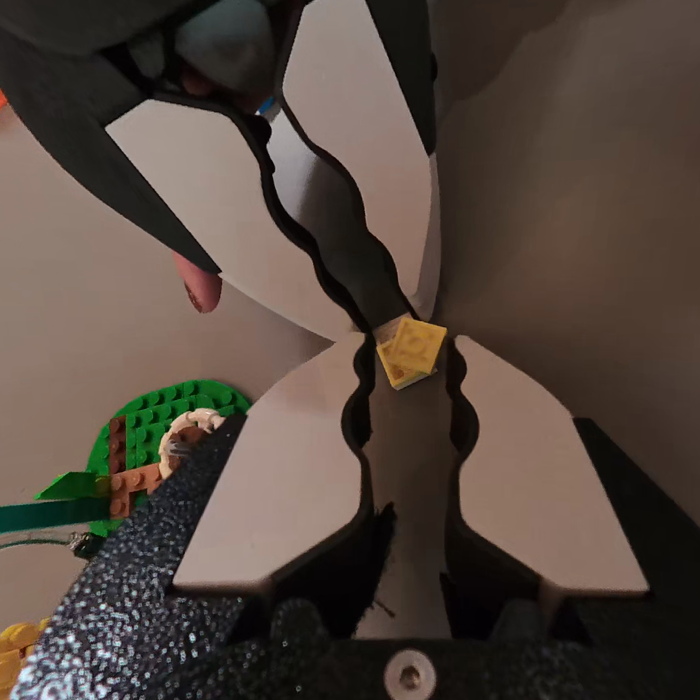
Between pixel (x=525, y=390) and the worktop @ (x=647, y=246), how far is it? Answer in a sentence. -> The 3D distance between the worktop @ (x=647, y=246) and pixel (x=525, y=390) comes to 3.3 in.
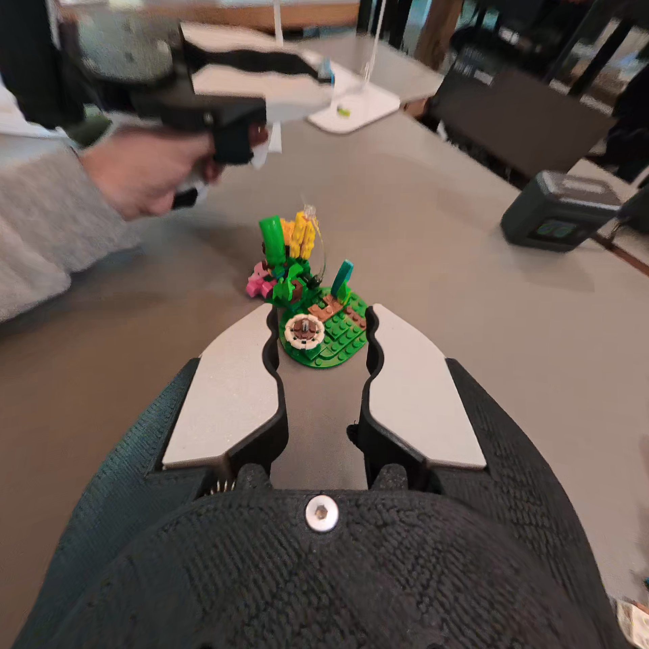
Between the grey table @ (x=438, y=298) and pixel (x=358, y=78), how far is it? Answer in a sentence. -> The 3D distance between pixel (x=358, y=78) and the grey table @ (x=438, y=298) comes to 17.1 in.
